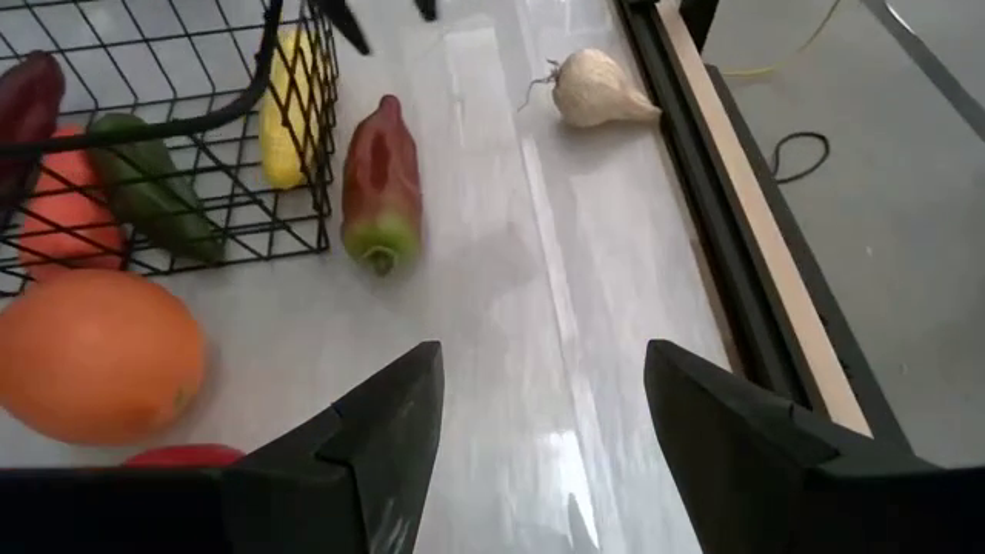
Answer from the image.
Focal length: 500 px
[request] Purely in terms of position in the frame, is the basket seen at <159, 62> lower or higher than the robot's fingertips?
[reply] higher
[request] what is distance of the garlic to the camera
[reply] 29.7 cm
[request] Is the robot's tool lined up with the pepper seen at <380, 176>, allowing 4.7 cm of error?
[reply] no
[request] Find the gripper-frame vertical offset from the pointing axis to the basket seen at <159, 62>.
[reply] up: 7.7 cm
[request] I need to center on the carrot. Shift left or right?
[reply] left
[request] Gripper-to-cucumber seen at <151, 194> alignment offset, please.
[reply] left: 19.4 cm; up: 0.6 cm
